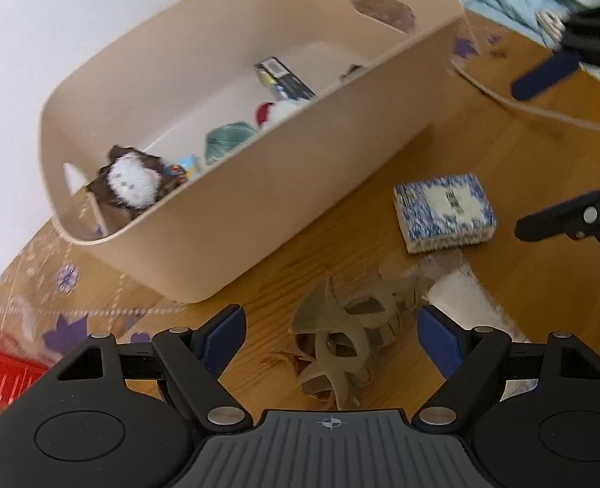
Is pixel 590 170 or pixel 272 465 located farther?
pixel 590 170

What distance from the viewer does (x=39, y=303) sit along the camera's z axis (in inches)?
10.23

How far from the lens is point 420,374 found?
17.9 cm

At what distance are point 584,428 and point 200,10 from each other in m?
0.331

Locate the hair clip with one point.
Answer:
(347, 334)

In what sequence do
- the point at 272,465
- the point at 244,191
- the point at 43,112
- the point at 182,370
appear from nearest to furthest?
the point at 272,465 < the point at 182,370 < the point at 244,191 < the point at 43,112

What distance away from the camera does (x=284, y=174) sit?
17.9cm

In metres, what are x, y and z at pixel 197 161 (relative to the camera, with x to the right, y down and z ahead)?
(-0.084, -0.066, 0.282)

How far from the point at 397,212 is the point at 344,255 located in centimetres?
4.3

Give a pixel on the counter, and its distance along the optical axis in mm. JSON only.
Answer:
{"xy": [590, 295], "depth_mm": 170}

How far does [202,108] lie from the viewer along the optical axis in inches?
11.98

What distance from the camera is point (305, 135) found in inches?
6.62

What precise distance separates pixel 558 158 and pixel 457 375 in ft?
0.783

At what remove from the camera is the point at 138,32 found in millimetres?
226

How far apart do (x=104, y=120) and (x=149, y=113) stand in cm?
4.2

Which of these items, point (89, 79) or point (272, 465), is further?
point (89, 79)

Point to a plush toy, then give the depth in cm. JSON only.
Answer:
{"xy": [134, 182], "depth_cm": 22.5}

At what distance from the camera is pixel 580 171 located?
21.0 centimetres

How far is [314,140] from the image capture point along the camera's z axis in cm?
17.6

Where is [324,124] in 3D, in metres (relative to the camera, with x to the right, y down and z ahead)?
(0.011, -0.058, 0.170)
